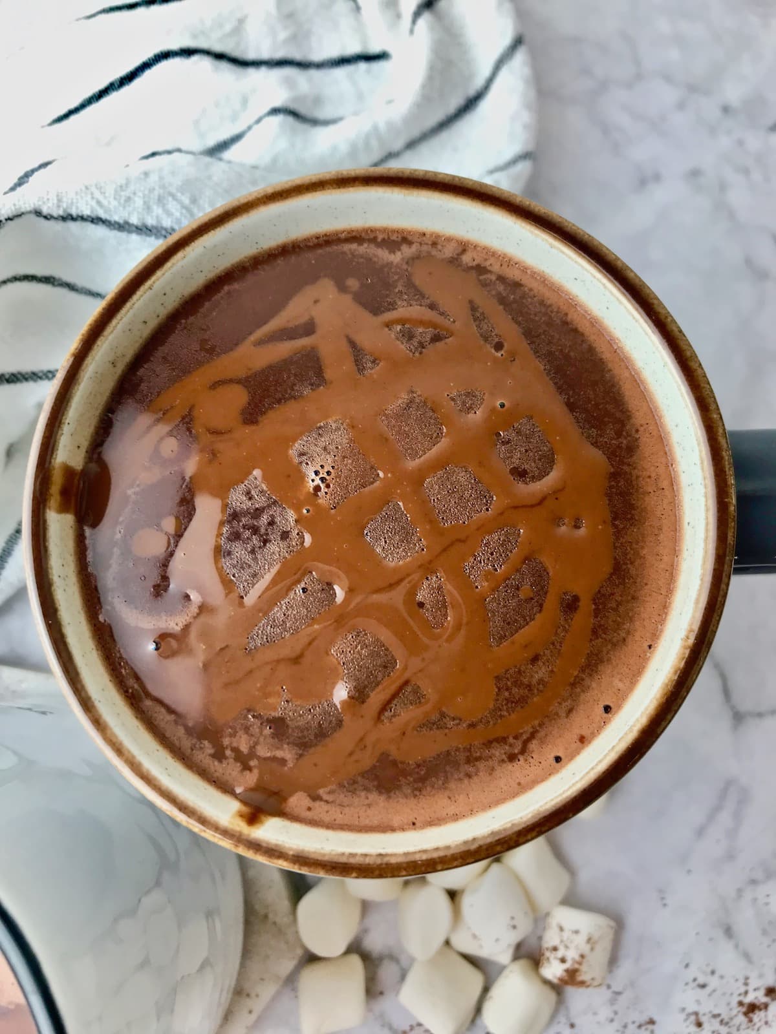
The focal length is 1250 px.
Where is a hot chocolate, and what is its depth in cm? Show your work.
Pixel: (377, 530)
Opposite edges: (224, 787), (530, 270)
Size in pixels = √((530 − 224)² + (787 − 270)²) = 601 px
True size ≈ 7.7 cm
Depth = focal length × true size ÷ size in pixels = 1250 × 7.7 ÷ 601 = 16.0 cm
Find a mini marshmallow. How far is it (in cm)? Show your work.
Pixel: (496, 909)
Opposite edges: (491, 866), (502, 950)
Size in pixels = √((502 − 491)² + (950 − 866)²) = 85 px
True size ≈ 1.4 cm
Depth = focal length × true size ÷ size in pixels = 1250 × 1.4 ÷ 85 = 20.6 cm
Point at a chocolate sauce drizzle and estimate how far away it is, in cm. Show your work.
Pixel: (346, 530)
Opposite edges: (176, 708), (540, 369)
Size in pixels = √((540 − 176)² + (708 − 369)²) = 497 px
True size ≈ 6.4 cm
Depth = focal length × true size ÷ size in pixels = 1250 × 6.4 ÷ 497 = 16.1 cm
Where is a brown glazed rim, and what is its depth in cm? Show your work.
Pixel: (687, 649)
Opposite edges: (61, 680), (698, 360)
Size in pixels = √((698 − 61)² + (680 − 360)²) = 713 px
True size ≈ 8.9 cm
Depth = focal length × true size ÷ size in pixels = 1250 × 8.9 ÷ 713 = 15.6 cm
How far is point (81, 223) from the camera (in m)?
0.184
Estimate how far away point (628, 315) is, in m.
0.156
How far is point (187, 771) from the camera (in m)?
0.160
